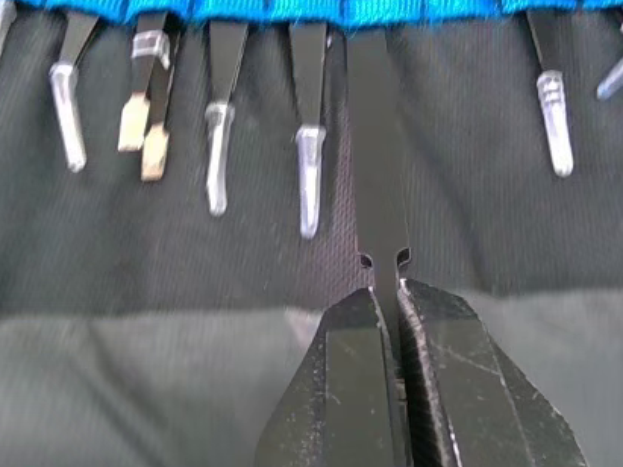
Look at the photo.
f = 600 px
measured depth of the tweezers near [370, 141]: 13.2 centimetres
sensor-to-spot at pixel [217, 373] distance: 11.3 centimetres
est. distance the tweezers near [370, 141] to the spot at pixel [535, 449]: 8.4 centimetres
